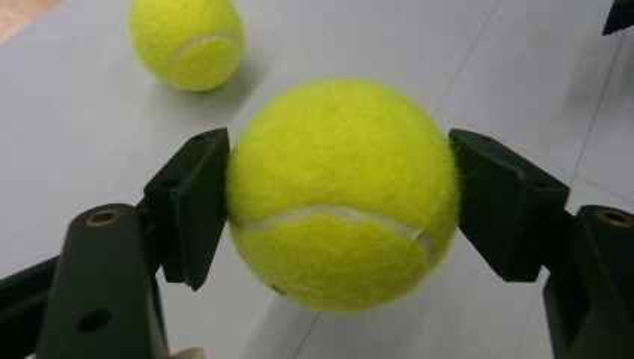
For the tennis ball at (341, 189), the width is 0.07 m.
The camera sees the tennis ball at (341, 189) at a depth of 0.08 m.
